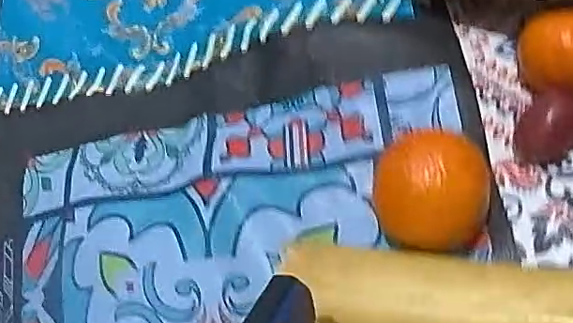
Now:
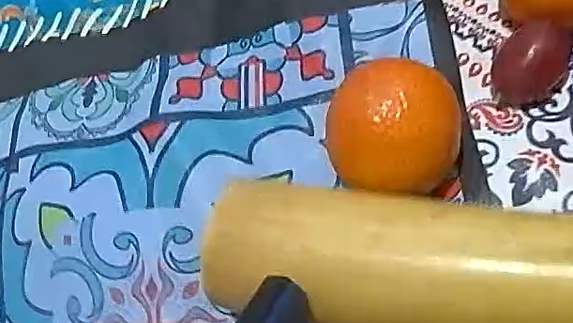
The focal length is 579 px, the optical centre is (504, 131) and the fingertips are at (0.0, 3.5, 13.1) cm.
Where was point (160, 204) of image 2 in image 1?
[217, 254]
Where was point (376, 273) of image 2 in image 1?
[419, 319]
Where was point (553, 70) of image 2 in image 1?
[568, 132]
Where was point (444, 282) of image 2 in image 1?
out of view
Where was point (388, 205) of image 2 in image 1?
[429, 260]
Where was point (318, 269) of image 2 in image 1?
[368, 317]
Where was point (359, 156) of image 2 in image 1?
[403, 218]
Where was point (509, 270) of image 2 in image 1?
[533, 318]
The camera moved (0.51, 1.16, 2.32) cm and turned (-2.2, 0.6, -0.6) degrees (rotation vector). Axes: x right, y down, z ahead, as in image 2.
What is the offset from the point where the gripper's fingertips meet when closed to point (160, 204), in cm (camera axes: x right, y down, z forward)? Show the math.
In image 1: (217, 254)
Lens distortion: too large to triangulate
Depth by eye ≈ 14.8 cm
Right of the camera ≈ -10.2 cm
Down from the camera ≈ 2.2 cm
From the fingertips = (right, down, depth) − fingertips = (-10.2, 2.2, 14.8) − (0.0, 3.5, 13.1) = (-10.2, -1.3, 1.7) cm
Is that point where the fingertips would close? no
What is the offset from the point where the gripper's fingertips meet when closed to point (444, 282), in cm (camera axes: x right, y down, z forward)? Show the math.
In image 1: out of view, so can't triangulate
Depth by eye ≈ 11.8 cm
Right of the camera = (x − centre x) × depth / focal length = (444 − 504) × 11.8 / 579 = -1.2 cm
Down from the camera = (y − centre y) × depth / focal length = (282 − 131) × 11.8 / 579 = 3.1 cm
From the fingertips = (right, down, depth) − fingertips = (-1.2, 3.1, 11.8) − (0.0, 3.5, 13.1) = (-1.2, -0.4, -1.3) cm
Is that point where the fingertips would close? yes
